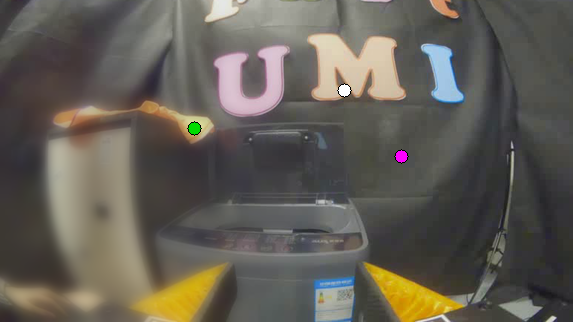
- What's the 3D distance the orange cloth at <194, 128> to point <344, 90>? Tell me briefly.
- The actual distance between the orange cloth at <194, 128> and point <344, 90> is close to 51.4 cm.
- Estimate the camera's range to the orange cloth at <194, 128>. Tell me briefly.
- The orange cloth at <194, 128> is at a depth of 51.8 cm.
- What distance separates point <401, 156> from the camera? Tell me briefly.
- Point <401, 156> has a depth from the camera of 76.5 cm.
